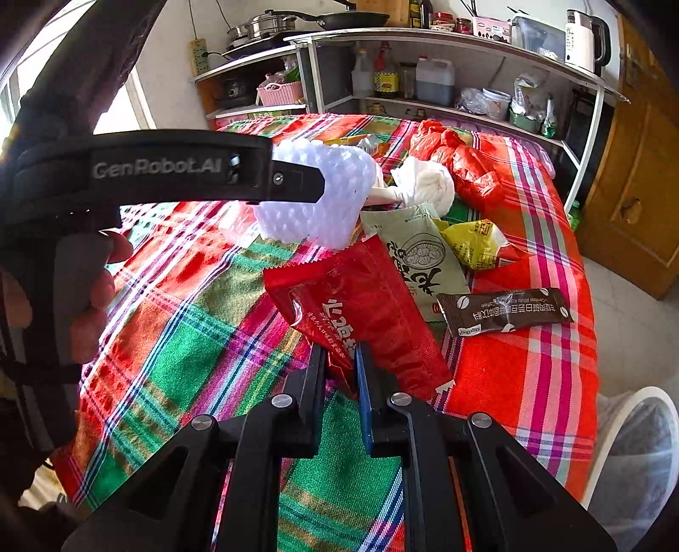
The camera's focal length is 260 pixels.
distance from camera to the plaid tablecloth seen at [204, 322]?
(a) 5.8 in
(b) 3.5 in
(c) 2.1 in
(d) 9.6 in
(a)

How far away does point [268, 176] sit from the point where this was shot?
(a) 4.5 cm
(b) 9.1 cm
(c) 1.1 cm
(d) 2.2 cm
(b)

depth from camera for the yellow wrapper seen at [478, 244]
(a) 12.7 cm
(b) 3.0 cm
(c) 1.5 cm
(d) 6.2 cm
(a)

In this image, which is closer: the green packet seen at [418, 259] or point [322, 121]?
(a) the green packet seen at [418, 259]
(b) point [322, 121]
(a)

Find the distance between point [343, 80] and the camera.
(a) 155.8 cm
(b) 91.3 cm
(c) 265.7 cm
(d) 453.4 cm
(b)

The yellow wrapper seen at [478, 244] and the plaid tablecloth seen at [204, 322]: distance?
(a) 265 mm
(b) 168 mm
(b)

